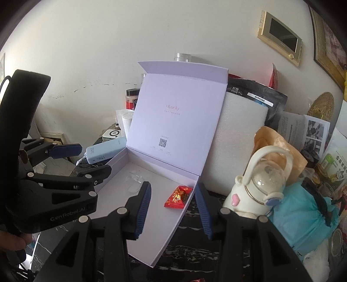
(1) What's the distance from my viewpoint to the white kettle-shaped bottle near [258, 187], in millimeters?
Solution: approximately 177 mm
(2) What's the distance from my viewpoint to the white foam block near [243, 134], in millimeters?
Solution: approximately 267 mm
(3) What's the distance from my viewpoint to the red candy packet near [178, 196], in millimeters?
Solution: approximately 282 mm
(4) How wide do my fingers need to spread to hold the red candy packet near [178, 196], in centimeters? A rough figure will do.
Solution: approximately 4 cm
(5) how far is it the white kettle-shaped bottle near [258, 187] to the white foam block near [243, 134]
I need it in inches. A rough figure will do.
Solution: approximately 5 in
